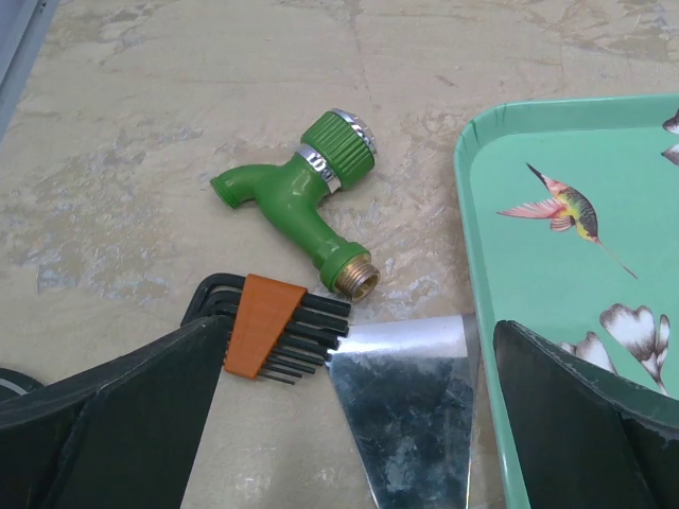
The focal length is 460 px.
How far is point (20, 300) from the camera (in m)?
0.232
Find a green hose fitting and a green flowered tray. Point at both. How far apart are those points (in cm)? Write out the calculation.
Green hose fitting: pixel (332, 161), depth ≈ 23.4 cm
Green flowered tray: pixel (641, 198), depth ≈ 25.0 cm
Difference in the image plane ≈ 17.0 cm
Depth difference = 25.0 − 23.4 = 1.6 cm
Total distance = √(difference in the image plane² + depth difference²) = √(17.0² + 1.6²) = 17.1 cm
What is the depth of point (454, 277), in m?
0.235
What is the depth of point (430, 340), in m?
0.220
